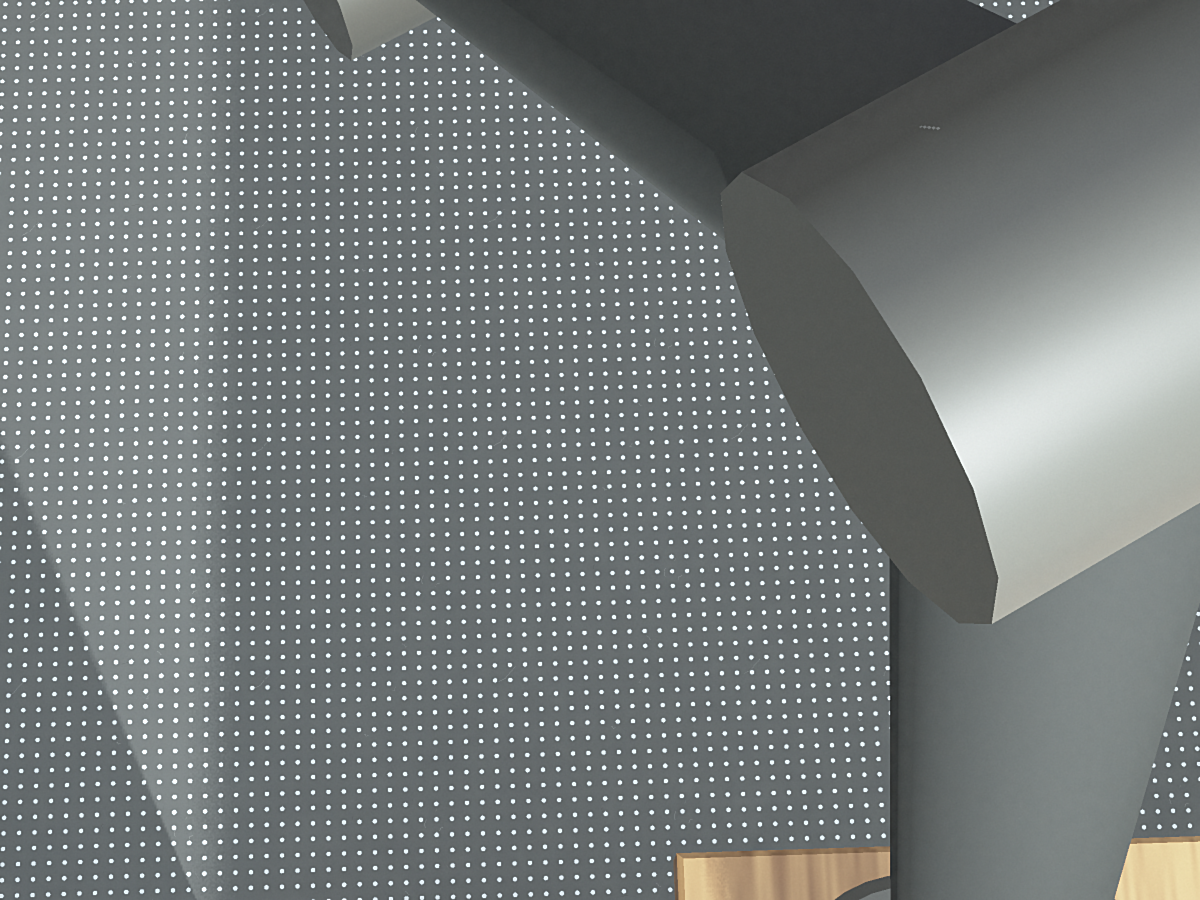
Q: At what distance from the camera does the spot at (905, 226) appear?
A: Approx. 247 millimeters.
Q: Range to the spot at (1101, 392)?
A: Approx. 247 millimeters.
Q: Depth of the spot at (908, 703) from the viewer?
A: Approx. 373 millimeters.
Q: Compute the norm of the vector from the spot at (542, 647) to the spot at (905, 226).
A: Approx. 1398 millimeters.
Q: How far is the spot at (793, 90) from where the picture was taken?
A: Approx. 301 millimeters.
